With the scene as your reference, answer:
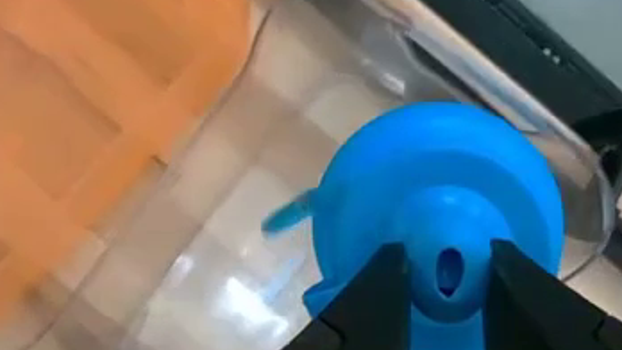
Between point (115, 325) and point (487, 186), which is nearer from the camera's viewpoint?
point (487, 186)

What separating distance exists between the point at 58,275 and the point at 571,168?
0.300 metres

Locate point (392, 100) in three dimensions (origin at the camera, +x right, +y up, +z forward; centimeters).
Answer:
(4.9, 4.4, 34.1)

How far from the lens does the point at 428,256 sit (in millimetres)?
96

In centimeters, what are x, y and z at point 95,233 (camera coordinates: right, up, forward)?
(-12.2, -3.4, 35.9)

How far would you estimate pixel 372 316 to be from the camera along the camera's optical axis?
7.5 cm

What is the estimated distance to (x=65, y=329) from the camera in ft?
1.176

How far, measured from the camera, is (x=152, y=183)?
1.170 feet

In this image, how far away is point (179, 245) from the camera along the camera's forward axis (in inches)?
13.89

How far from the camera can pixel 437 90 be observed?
33.1 cm

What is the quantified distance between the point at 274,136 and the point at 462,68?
4.55 inches

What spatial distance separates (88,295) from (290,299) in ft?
0.382

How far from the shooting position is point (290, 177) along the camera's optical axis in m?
0.346

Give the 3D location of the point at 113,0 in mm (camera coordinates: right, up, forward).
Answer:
(-114, 103, 364)

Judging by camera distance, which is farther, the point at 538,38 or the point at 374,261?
the point at 538,38

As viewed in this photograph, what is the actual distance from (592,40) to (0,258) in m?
1.132

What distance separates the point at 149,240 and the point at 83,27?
0.430 ft

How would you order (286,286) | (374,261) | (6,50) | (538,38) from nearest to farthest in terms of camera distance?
(374,261) → (286,286) → (6,50) → (538,38)

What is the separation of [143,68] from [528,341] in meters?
0.322

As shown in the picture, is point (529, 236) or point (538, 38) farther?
point (538, 38)

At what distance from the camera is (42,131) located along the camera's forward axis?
36.5cm

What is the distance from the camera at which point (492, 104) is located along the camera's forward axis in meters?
0.322

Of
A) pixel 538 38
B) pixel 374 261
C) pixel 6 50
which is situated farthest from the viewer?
pixel 538 38
